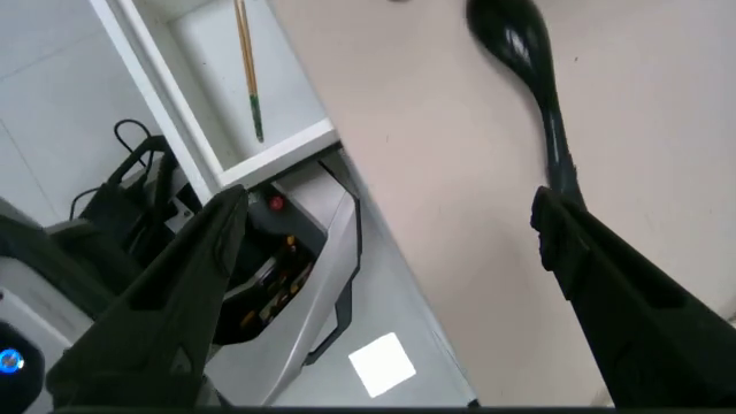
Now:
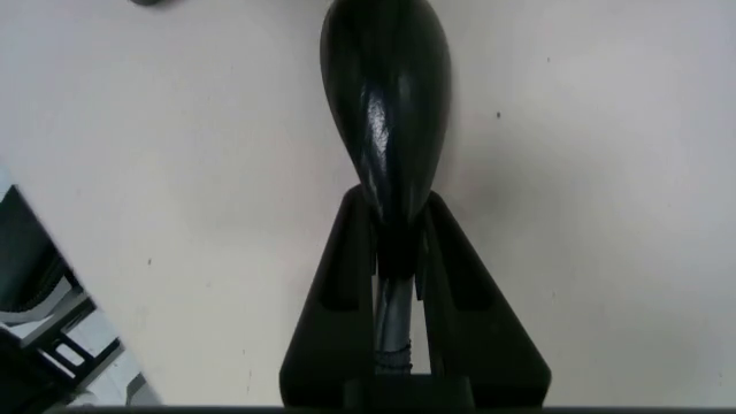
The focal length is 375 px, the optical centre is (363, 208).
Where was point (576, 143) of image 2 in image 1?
[611, 67]
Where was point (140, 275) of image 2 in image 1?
[379, 138]
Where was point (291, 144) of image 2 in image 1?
[465, 65]
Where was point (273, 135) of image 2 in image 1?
[455, 60]
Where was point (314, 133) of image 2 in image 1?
[477, 60]
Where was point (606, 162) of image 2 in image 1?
[628, 78]
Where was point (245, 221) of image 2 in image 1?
[438, 107]
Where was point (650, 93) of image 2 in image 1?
[648, 41]
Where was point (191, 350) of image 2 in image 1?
[403, 184]
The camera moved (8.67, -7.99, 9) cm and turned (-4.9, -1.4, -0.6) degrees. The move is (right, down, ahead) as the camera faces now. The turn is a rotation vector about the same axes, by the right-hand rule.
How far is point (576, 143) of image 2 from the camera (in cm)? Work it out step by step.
In image 1: (611, 67)
Lens distortion: small
Corrected for the turn = (611, 67) rotated by (4.9, 1.4, 0.6) degrees = (636, 29)
Disparity in y = 29 - 143 = -114 px
Pixels from centre = 29 - 208 = -179 px
Depth = (focal length · move down - pixels from centre · move ahead) / disparity = (375 · (-7.99) - (-179) · 9) / (-114) = (-2996.25 - (-1611)) / (-114) = -1385.25 / (-114) = 12.2 cm
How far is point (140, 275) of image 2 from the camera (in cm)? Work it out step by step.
In image 1: (379, 138)
Lens distortion: small
Corrected for the turn = (379, 138) rotated by (4.9, 1.4, 0.6) degrees = (390, 104)
Disparity in x = 390 - 140 = 250 px
Pixels from centre = 390 - 363 = 27 px
Depth = (focal length · move right - pixels from centre · move ahead) / disparity = (375 · 8.67 - 27 · 9) / 250 = (3251.25 - 243) / 250 = 3008.25 / 250 = 12.0 cm
